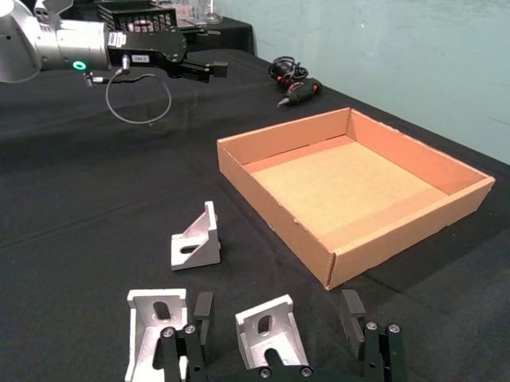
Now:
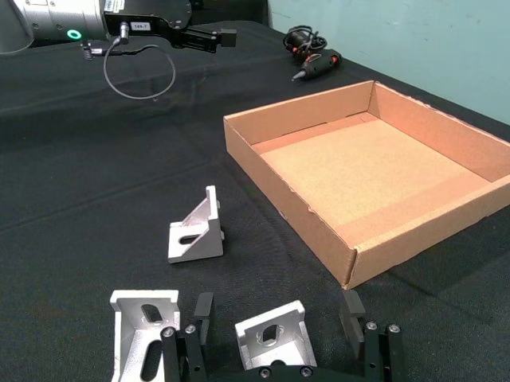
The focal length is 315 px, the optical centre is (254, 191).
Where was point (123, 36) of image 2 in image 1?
[124, 67]
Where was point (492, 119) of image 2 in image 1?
[453, 142]
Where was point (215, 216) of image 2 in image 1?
[214, 227]
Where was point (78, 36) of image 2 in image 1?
[83, 67]
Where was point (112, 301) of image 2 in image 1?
[129, 299]
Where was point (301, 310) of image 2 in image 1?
[290, 302]
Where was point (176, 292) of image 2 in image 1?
[184, 290]
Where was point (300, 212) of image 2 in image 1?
[286, 223]
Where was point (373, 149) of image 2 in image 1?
[350, 168]
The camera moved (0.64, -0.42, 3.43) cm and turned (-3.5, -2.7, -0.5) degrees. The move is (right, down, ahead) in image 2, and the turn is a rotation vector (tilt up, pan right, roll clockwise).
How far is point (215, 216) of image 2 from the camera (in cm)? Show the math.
Same point in image 1: (214, 227)
Lens distortion: small
Corrected for the turn = (214, 227) rotated by (3.5, 2.7, 0.5) degrees = (229, 207)
Parallax in x = 229 - 215 = 14 px
Pixels from centre = 229 - 254 = -25 px
Depth = (focal length × move right - pixels from centre × move ahead) / parallax = (315 × 0.64 - (-25) × 3.43) / 14 = (201.6 - (-85.75)) / 14 = 287.35 / 14 = 20.5 cm
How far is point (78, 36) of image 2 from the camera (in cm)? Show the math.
Same point in image 1: (83, 67)
Lens distortion: small
Corrected for the turn = (83, 67) rotated by (3.5, 2.7, 0.5) degrees = (99, 46)
Parallax in x = 99 - 78 = 21 px
Pixels from centre = 99 - 254 = -155 px
Depth = (focal length × move right - pixels from centre × move ahead) / parallax = (315 × 0.64 - (-155) × 3.43) / 21 = (201.6 - (-531.65)) / 21 = 733.25 / 21 = 34.9 cm
